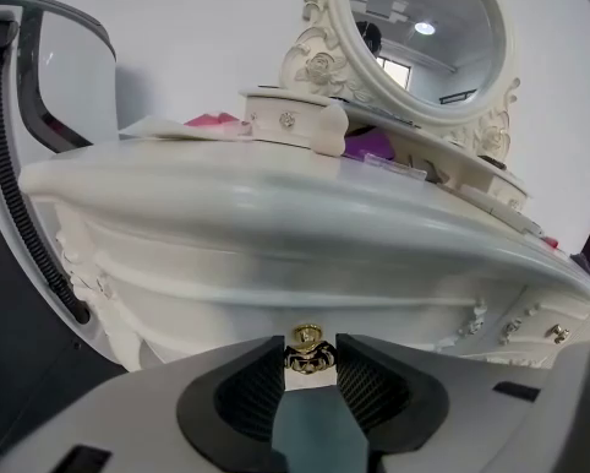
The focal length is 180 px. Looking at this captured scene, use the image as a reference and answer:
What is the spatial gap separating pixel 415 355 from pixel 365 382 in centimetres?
2.6

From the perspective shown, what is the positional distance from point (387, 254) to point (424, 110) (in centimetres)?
48.4

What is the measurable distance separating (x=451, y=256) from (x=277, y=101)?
13.20 inches

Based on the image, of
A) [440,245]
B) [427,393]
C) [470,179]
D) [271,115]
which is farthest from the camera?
[470,179]

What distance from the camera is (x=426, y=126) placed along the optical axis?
0.349 metres

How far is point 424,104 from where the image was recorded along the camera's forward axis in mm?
327

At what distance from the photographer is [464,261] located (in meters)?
0.066

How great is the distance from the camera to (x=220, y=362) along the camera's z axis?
0.062 meters

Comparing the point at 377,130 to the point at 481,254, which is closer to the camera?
the point at 481,254

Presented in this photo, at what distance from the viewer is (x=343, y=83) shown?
1.122 ft

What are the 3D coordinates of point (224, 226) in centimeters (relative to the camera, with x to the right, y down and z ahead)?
(-2.3, -0.3, 5.8)

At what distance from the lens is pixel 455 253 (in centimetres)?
6.2

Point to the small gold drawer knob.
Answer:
[306, 342]

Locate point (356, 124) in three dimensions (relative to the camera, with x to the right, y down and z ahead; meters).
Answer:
(0.117, -0.222, 0.324)

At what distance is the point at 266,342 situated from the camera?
83 millimetres

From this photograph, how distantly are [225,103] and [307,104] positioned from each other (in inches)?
9.49

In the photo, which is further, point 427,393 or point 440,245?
point 440,245

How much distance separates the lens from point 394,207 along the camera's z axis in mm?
60
